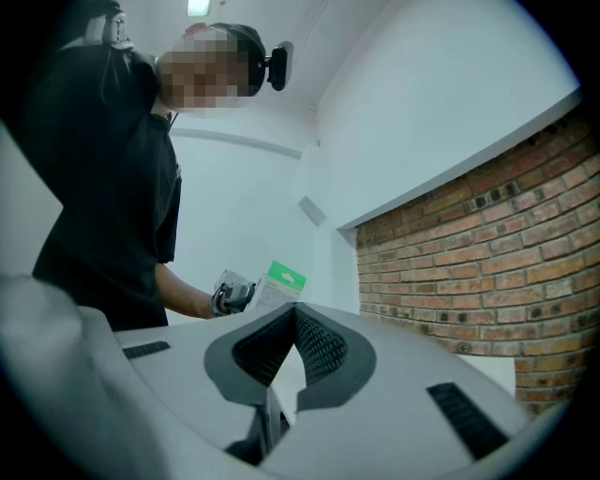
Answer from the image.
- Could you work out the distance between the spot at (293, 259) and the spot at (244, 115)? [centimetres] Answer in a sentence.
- It's about 145.3 centimeters.
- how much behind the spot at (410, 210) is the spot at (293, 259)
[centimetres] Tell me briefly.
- Around 38.3 centimeters deeper.
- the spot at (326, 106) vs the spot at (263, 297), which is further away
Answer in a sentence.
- My answer is the spot at (326, 106).
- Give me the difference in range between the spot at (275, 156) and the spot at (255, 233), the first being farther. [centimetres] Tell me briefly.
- Roughly 23.2 centimeters farther from the camera.
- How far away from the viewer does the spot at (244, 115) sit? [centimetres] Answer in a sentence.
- It's 109.7 centimeters away.
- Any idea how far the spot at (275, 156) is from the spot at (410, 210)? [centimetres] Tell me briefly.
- About 112.2 centimeters.
